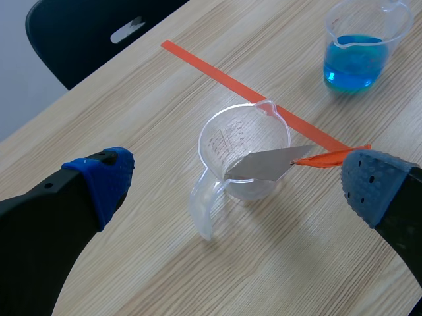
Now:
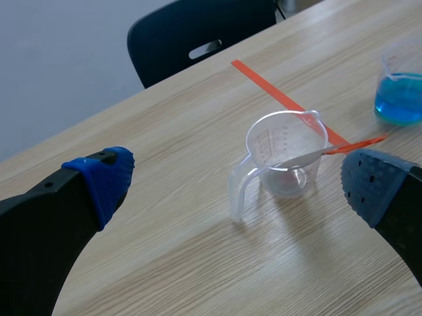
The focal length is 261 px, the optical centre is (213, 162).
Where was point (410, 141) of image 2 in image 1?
[365, 109]
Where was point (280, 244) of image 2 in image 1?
[259, 254]
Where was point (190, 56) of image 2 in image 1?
[113, 41]
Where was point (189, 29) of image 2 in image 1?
[103, 9]
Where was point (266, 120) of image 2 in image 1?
[216, 120]
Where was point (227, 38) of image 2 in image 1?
[150, 13]
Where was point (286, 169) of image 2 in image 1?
[252, 179]
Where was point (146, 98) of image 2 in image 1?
[69, 104]
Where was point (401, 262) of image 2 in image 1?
[380, 245]
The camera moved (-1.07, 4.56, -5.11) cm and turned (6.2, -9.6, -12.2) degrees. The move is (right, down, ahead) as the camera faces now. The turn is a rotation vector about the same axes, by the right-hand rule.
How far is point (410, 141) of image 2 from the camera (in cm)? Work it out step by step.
In image 1: (365, 109)
Lens distortion: small
With the camera's turn undone = (365, 109) rotated by (-6.2, 9.6, 12.2) degrees = (434, 175)
Shift in y = 175 - 141 = 34 px
Pixels from centre = 175 - 162 = 13 px
Depth = (focal length * move down - pixels from centre * move ahead) / shift = (261 * 4.56 - 13 * (-5.11)) / 34 = (1190.16 - (-66.43)) / 34 = 1256.59 / 34 = 37.0 cm
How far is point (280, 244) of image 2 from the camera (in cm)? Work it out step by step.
In image 1: (259, 254)
Lens distortion: small
With the camera's turn undone = (259, 254) rotated by (-6.2, 9.6, 12.2) degrees = (283, 305)
Shift in y = 305 - 244 = 61 px
Pixels from centre = 305 - 162 = 143 px
Depth = (focal length * move down - pixels from centre * move ahead) / shift = (261 * 4.56 - 143 * (-5.11)) / 61 = (1190.16 - (-730.73)) / 61 = 1920.89 / 61 = 31.5 cm
